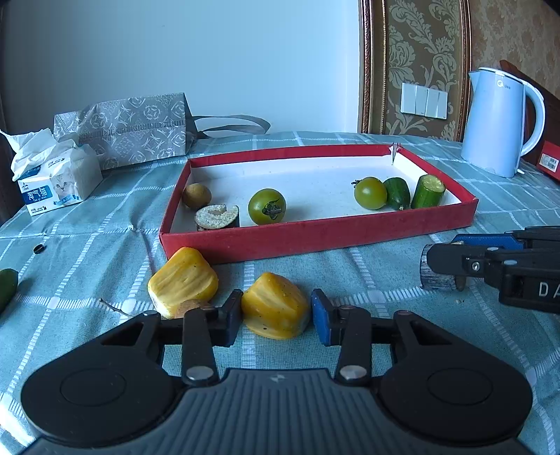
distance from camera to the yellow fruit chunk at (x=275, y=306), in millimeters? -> Around 131 mm.
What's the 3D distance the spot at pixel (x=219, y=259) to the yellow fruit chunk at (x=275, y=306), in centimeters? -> Around 8.1 cm, point to point.
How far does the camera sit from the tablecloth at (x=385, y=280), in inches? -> Somewhere near 7.3 in.
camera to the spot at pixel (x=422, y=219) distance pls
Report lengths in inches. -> The spot at pixel (x=422, y=219) sits about 8.4 in away.
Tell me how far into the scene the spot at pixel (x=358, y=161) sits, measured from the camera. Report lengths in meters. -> The camera is 0.368 m from the spot at pixel (x=358, y=161).
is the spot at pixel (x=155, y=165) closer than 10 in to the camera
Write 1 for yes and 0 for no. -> 0
